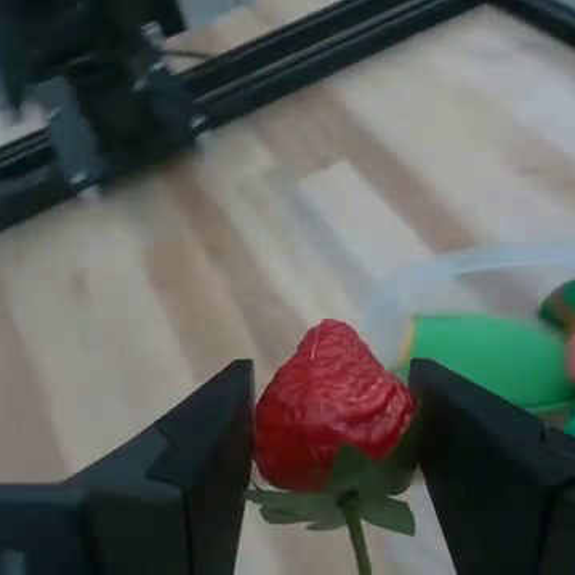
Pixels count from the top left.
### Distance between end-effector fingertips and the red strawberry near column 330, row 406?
0.8 in away.

